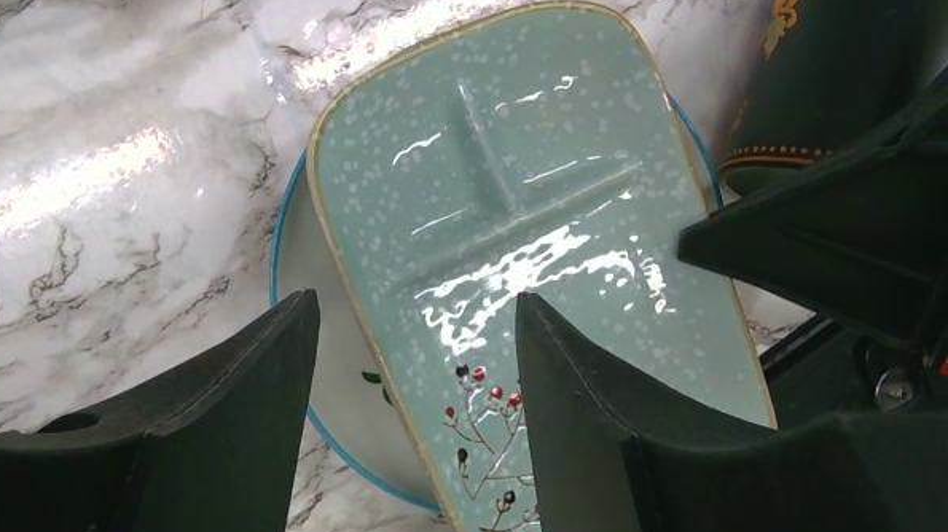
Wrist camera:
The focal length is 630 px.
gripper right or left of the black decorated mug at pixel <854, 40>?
Left
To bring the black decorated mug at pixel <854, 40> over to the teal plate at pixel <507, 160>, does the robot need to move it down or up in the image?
Down
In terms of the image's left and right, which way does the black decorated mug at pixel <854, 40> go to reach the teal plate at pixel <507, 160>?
Left
